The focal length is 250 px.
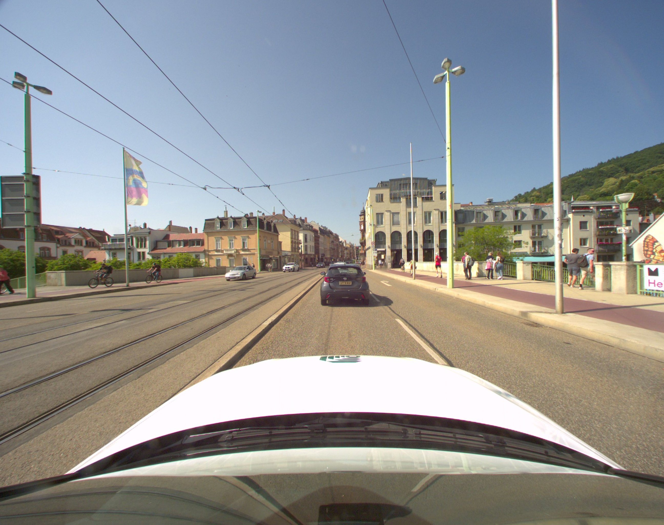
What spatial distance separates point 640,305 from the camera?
21.4ft

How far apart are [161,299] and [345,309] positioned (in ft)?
27.8

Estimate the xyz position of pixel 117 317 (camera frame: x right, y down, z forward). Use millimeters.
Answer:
(-6322, 1614, 7154)

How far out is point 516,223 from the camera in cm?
4331

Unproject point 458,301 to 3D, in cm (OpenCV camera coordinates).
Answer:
(466, 151, 947)

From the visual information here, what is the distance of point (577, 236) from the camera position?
134ft

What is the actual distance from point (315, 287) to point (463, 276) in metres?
11.2

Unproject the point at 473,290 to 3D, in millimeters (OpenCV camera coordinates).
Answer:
(6014, 1255, 10896)

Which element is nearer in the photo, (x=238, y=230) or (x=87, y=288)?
(x=87, y=288)

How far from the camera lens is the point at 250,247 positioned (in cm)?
4781

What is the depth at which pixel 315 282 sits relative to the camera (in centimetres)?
1793

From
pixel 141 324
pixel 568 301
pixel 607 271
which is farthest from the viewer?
pixel 607 271

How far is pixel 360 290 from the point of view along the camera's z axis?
836 cm

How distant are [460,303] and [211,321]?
803 cm

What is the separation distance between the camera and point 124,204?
706 inches

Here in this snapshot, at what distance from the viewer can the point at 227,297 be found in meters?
10.9

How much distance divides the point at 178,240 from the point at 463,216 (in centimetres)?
5559

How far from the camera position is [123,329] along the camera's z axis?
18.8 feet

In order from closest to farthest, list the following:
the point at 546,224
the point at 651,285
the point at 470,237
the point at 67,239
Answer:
the point at 651,285 → the point at 470,237 → the point at 546,224 → the point at 67,239

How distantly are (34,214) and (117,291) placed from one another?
19.6ft

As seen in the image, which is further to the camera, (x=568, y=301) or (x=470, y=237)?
(x=470, y=237)

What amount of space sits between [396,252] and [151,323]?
43.2 m

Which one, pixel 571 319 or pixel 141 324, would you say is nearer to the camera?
pixel 571 319
